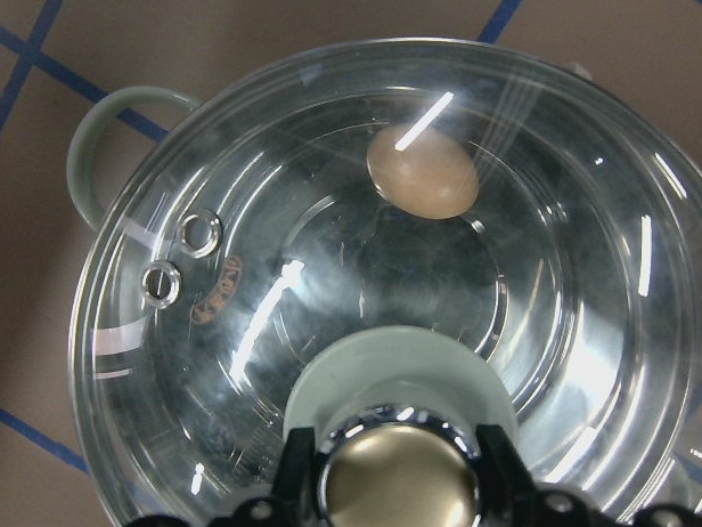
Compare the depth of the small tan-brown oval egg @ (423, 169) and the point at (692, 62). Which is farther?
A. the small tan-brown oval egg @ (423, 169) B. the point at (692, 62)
B. the point at (692, 62)
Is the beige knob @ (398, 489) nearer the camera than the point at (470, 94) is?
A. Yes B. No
A. Yes
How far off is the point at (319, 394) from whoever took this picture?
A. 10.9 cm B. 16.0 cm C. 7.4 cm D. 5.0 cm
B. 16.0 cm
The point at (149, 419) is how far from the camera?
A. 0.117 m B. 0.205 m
B. 0.205 m
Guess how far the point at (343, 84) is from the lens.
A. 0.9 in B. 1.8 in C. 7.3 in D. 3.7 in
C. 7.3 in
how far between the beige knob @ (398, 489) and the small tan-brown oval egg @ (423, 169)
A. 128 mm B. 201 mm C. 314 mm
A. 128 mm
